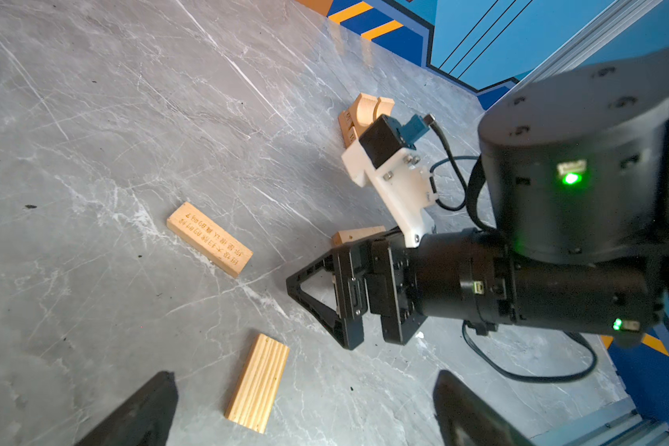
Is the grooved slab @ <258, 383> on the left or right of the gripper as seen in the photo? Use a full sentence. From the hand's current position, the grooved slab @ <258, 383> is to the left.
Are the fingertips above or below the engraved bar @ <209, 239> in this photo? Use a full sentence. The fingertips appear below the engraved bar @ <209, 239> in the photo.
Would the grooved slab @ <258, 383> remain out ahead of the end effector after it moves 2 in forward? yes
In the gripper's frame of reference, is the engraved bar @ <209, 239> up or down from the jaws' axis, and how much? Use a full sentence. The up/down offset of the engraved bar @ <209, 239> from the tool axis, in the gripper's frame, is 0.9 in down.
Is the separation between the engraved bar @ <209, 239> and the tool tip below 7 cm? no
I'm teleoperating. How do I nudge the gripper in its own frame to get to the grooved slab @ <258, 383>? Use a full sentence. The fingertips will meet the grooved slab @ <258, 383> after a gripper-frame move of 1.4 in left, 4.1 in down and 3.0 in forward.
